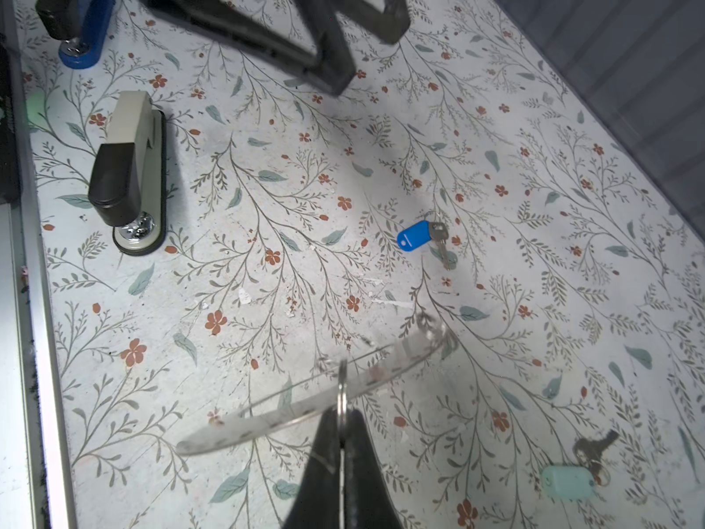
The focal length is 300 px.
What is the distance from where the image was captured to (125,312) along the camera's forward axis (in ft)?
0.798

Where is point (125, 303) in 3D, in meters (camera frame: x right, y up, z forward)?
(-0.193, -0.030, 0.246)

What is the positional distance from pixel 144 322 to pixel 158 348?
0.025m

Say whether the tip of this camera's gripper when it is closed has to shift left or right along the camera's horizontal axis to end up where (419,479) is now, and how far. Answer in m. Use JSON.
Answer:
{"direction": "right", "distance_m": 0.058}

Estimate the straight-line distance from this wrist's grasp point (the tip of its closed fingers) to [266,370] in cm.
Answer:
17.2

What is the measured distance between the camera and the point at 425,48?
0.449 m

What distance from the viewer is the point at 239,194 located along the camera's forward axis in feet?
0.992

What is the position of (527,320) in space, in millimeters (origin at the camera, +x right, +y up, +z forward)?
(180, -54, 315)

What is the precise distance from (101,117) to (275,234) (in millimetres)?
224

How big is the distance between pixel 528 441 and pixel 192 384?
292mm

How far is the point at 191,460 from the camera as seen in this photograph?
0.717ft

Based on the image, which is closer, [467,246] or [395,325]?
[395,325]

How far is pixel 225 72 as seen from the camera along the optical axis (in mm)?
357

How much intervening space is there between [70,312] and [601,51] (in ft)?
2.444

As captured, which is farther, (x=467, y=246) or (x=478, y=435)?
(x=467, y=246)

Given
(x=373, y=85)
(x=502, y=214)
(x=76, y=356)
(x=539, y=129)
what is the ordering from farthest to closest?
(x=539, y=129), (x=373, y=85), (x=502, y=214), (x=76, y=356)

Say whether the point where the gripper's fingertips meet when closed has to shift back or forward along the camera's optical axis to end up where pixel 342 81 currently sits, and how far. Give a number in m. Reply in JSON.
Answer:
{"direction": "forward", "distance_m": 0.019}

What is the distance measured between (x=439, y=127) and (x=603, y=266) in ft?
0.828

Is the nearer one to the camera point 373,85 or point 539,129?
point 373,85

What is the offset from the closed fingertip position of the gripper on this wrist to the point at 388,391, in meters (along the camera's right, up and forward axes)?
(0.035, -0.056, 0.168)

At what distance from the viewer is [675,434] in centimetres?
30.2

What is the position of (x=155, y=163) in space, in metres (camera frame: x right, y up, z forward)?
(-0.195, 0.093, 0.285)

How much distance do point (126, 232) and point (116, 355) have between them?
97mm

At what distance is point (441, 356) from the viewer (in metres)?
0.284

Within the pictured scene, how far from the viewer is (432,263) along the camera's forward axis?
1.041 feet

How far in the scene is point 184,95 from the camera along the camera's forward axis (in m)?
0.333

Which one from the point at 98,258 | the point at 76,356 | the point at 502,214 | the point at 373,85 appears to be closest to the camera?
the point at 76,356
